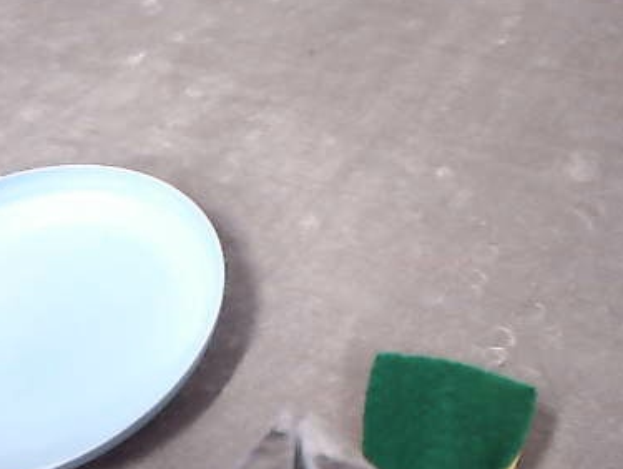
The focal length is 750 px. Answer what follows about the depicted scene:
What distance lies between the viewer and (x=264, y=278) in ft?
1.30

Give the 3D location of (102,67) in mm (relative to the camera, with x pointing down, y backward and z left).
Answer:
(-120, -552, 151)

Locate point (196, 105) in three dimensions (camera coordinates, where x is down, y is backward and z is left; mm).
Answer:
(-86, -510, 77)

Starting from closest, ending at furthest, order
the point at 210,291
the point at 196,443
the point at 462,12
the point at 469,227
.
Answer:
the point at 196,443 → the point at 210,291 → the point at 469,227 → the point at 462,12

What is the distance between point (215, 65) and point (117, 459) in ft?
1.01

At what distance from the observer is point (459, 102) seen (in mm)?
485

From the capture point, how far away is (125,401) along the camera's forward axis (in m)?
0.34

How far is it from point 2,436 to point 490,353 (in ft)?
0.74

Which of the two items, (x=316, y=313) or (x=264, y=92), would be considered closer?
(x=316, y=313)

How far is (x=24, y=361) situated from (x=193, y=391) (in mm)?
86

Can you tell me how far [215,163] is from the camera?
0.47 meters

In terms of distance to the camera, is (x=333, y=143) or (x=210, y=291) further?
(x=333, y=143)

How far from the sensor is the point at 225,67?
0.54m

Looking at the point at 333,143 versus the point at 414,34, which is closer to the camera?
the point at 333,143

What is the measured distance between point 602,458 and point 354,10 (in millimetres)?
381

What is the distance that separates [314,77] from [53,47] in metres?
0.21

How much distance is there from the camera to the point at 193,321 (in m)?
0.36

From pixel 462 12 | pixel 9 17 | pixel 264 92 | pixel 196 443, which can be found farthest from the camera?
pixel 9 17

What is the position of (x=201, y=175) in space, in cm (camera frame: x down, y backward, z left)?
(-3.6, -45.9, 6.7)

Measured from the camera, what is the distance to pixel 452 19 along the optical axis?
55.4cm

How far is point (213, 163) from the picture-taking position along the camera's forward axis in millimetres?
466

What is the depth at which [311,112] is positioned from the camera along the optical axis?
0.49 m

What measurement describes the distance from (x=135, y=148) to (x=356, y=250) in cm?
17.0
